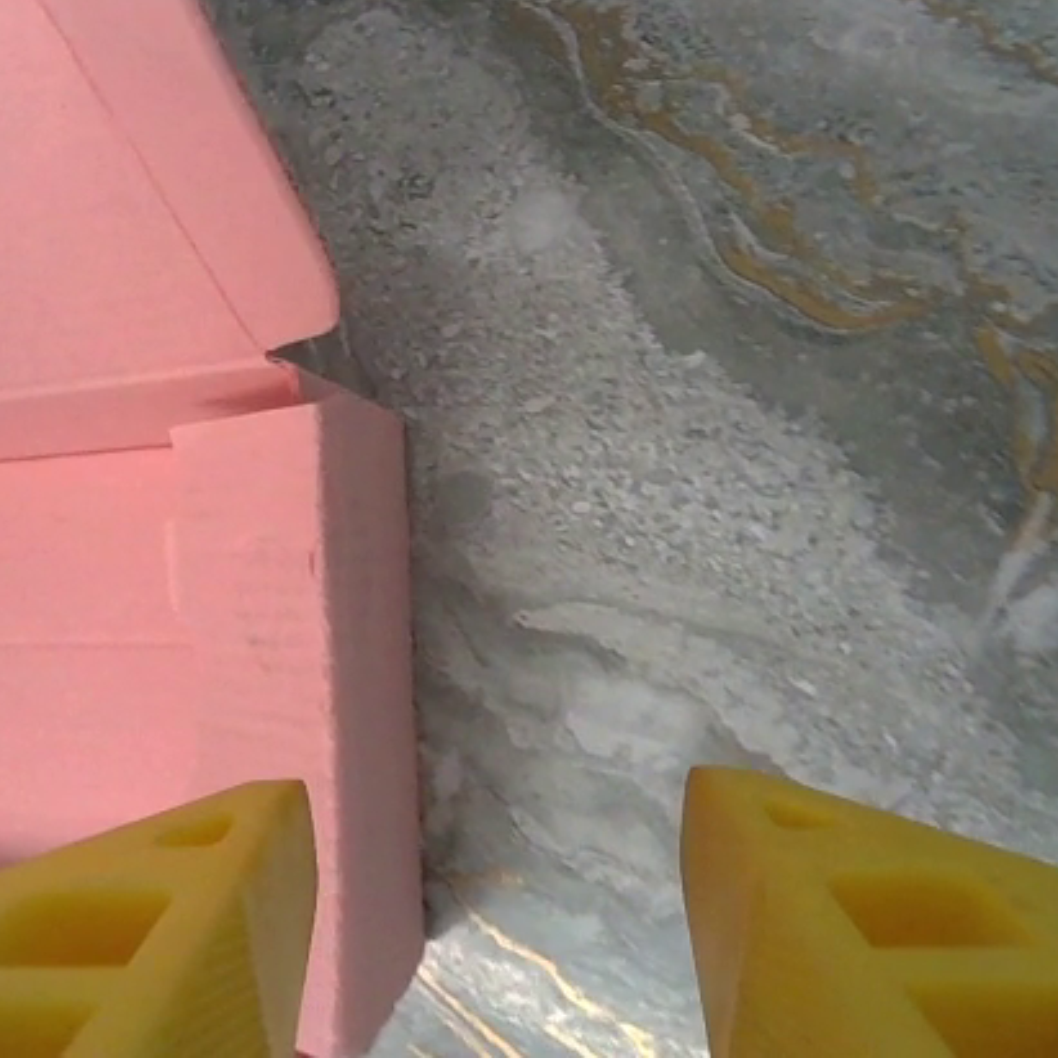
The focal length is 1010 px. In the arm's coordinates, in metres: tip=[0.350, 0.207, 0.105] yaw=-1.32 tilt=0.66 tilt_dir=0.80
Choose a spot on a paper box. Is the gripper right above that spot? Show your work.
Paper box: pixel (39, 570)
Going straight down, the gripper lands at: (687, 694)
Error right in the image ~ -0.142 m
Error up in the image ~ 0.023 m
Image right, in the arm's axes = (cos(yaw), sin(yaw)) = (cos(-1.32), sin(-1.32)) = (0.248, -0.969)
Image up, in the arm's axes = (-sin(yaw), cos(yaw)) = (0.969, 0.248)
Move = error right * image right + error up * image up = -0.142 * (0.248, -0.969) + 0.023 * (0.969, 0.248) = (-0.013, 0.143) m
New position = tip + move = (0.350, 0.207) + (-0.013, 0.143) = (0.337, 0.350) m
Length of the move = sqrt((-0.013)**2 + 0.143**2) = 0.144 m
Lined up (within 0.02 m)? 0.144 >= 0.02, so no
